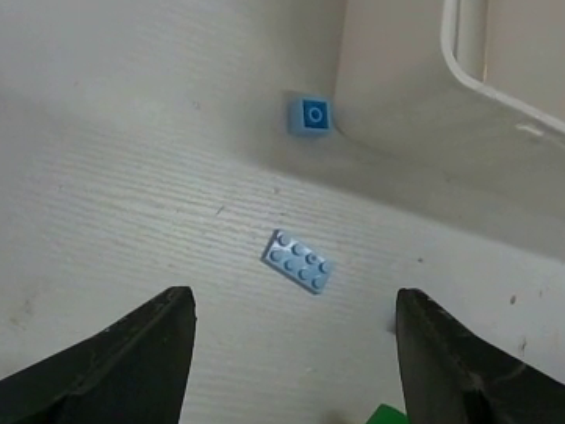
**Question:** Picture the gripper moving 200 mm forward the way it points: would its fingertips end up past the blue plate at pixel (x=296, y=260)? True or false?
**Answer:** True.

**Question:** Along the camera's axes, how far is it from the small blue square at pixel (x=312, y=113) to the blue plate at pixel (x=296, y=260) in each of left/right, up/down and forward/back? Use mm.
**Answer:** Left: 7 mm / down: 66 mm / back: 5 mm.

